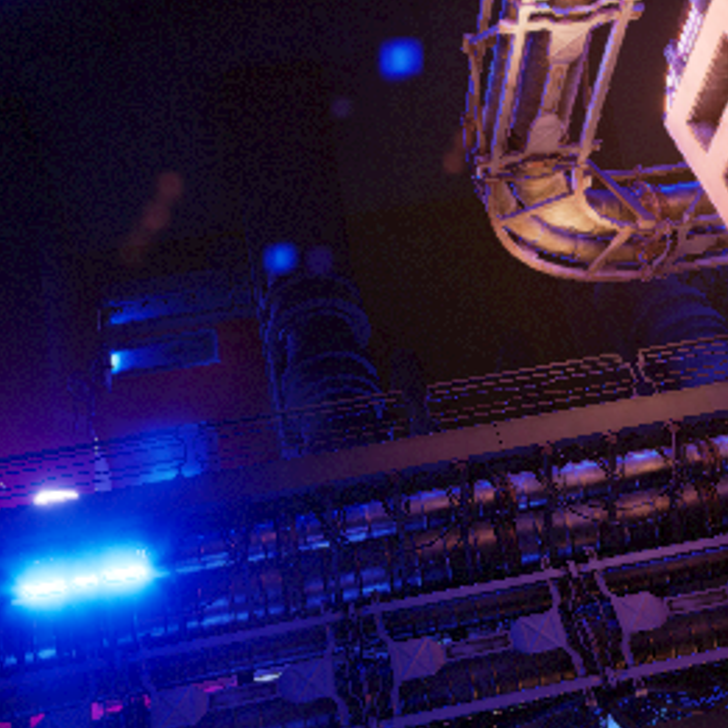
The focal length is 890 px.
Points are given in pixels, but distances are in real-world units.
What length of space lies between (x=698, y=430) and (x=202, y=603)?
12.2 metres

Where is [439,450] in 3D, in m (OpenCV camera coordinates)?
(1.64, 1.70, 20.77)

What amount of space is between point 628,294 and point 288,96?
103 ft

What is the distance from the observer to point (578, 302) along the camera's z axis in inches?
2833

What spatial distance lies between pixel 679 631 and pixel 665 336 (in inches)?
1717

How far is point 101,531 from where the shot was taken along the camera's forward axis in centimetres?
2000

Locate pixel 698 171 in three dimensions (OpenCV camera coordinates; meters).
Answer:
(6.00, -3.53, 15.87)

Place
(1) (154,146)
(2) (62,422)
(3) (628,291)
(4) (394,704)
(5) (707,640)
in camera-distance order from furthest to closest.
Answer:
(1) (154,146) > (3) (628,291) > (2) (62,422) > (5) (707,640) > (4) (394,704)

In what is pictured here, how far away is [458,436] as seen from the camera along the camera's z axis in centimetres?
2093

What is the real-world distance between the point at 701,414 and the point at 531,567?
5.30 m

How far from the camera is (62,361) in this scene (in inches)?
2976

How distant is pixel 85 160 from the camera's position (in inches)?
3017

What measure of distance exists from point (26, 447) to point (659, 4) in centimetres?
6213

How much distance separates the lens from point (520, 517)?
22.3 meters

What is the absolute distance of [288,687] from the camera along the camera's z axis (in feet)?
66.5

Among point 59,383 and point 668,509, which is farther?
point 59,383

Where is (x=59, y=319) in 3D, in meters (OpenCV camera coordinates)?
(-25.98, -4.25, 76.06)

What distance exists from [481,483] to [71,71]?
59.4m

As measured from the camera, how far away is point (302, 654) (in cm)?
2104

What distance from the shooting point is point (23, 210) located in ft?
231

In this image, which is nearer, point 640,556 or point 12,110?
point 640,556

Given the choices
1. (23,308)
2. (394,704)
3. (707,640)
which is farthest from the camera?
(23,308)

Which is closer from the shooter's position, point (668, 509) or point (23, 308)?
point (668, 509)
